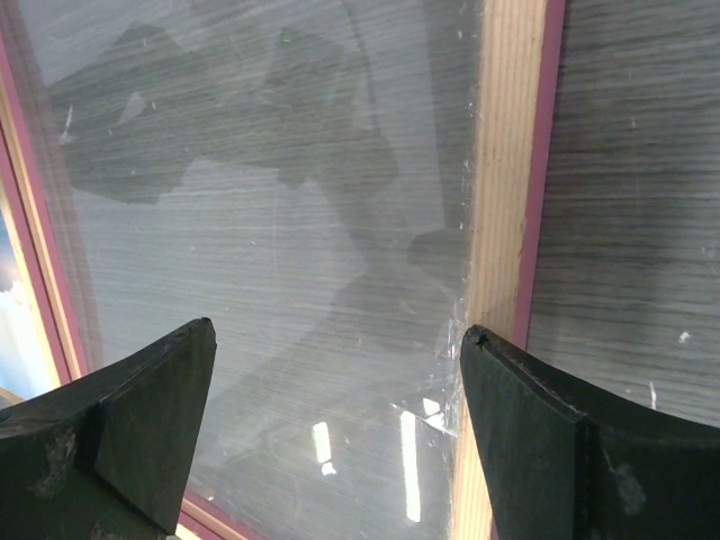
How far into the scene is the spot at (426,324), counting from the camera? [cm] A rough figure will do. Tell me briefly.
Somewhere near 18 cm.
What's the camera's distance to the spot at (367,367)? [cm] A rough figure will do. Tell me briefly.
Close to 21 cm.
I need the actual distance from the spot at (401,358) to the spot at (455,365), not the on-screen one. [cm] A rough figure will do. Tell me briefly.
About 2 cm.
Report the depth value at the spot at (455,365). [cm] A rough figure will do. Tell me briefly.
18 cm from the camera.
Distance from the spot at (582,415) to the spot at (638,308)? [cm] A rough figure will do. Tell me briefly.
Estimated: 8 cm.
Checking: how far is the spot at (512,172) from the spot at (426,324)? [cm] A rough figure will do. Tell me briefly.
Estimated: 7 cm.
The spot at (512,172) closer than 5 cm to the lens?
No
